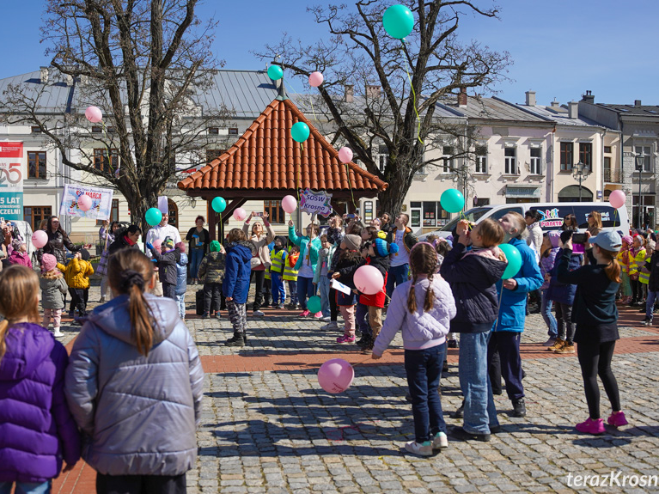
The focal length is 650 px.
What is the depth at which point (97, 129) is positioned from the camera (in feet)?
95.9

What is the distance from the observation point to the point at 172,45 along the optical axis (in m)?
21.9

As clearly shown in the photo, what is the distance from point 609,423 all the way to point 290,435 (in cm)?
273

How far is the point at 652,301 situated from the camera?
1170 centimetres

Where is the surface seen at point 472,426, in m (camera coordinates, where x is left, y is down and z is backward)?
(-1.17, 1.47, -5.34)

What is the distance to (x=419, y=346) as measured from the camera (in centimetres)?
493

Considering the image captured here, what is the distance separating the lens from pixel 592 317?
17.5ft

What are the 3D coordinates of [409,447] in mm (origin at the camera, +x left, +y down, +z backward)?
(-622, 1558, -5066)

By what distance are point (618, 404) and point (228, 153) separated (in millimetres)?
13133

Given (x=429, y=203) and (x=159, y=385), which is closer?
(x=159, y=385)

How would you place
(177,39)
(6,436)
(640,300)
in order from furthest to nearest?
1. (177,39)
2. (640,300)
3. (6,436)

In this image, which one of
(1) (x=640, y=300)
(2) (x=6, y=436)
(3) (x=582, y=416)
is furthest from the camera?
(1) (x=640, y=300)

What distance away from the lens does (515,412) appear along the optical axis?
603 centimetres

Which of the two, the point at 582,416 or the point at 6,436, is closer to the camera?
the point at 6,436

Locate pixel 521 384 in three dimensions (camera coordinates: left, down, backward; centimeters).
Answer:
(-177, 127, -602)

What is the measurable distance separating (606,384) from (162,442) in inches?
159

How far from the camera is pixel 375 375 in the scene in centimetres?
769

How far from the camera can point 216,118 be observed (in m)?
22.9

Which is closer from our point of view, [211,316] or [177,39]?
[211,316]

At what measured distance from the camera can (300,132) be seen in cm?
1321

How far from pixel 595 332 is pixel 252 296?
11.9 meters

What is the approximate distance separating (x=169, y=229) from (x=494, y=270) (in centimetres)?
804

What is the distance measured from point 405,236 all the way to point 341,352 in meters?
1.87
